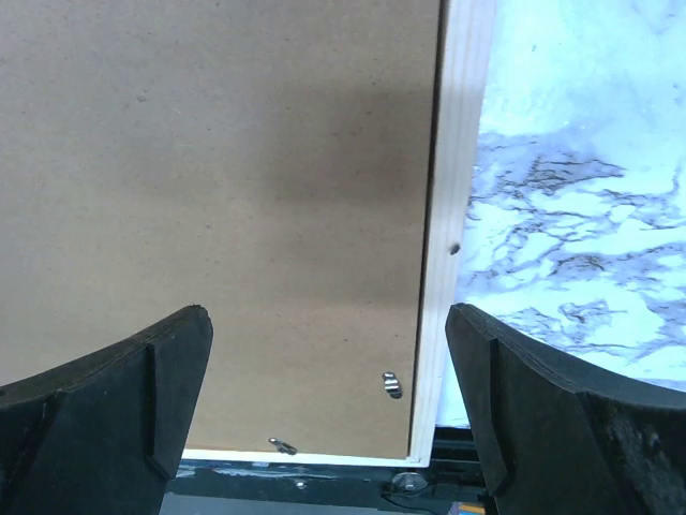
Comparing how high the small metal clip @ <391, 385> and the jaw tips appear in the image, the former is lower.
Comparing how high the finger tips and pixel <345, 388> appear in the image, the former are higher.
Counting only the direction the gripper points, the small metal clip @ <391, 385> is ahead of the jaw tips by 1.4 in.
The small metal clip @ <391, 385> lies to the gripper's right.
